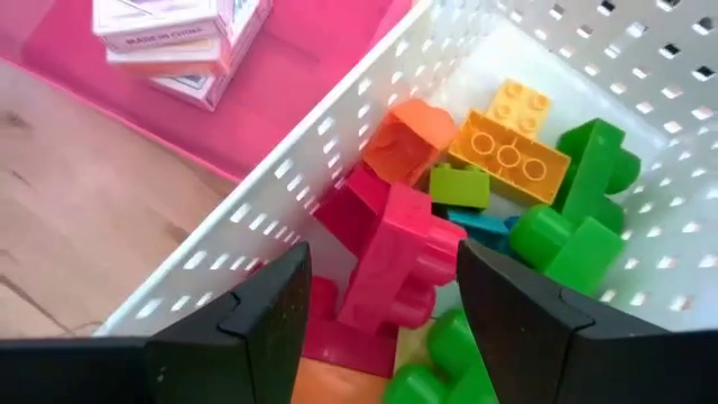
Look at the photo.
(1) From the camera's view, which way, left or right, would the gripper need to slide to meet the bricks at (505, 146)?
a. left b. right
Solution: b
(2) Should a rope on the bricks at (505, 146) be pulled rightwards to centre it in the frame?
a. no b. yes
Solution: a
